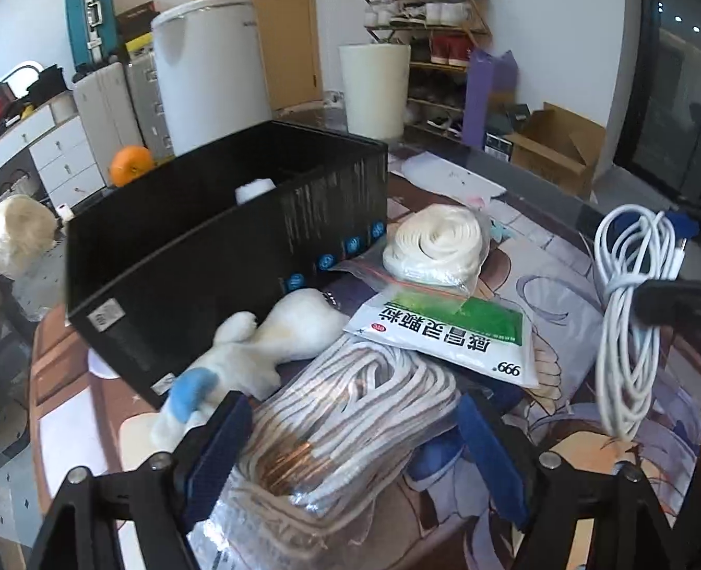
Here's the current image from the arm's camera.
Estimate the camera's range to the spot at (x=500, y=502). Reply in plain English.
Approximately 0.063 meters.

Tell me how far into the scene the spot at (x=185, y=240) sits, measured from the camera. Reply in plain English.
0.110 meters from the camera.

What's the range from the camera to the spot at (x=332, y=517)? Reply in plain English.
Somewhere near 0.081 meters.

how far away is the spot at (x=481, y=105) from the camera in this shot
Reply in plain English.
Somewhere near 1.181 meters.

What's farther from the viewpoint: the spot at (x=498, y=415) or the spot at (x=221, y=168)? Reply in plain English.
Probably the spot at (x=221, y=168).

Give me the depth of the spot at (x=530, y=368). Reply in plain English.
0.114 meters from the camera.

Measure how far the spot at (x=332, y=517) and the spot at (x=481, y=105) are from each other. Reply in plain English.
Roughly 1.524 meters.

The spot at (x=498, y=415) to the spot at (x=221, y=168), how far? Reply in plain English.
Roughly 0.228 meters.

